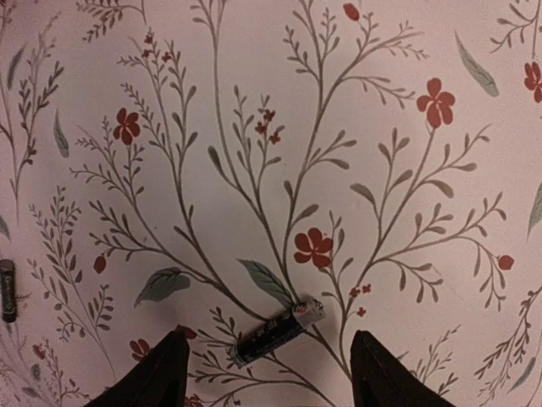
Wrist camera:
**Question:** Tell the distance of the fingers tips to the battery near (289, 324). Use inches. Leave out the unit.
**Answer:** 0.6

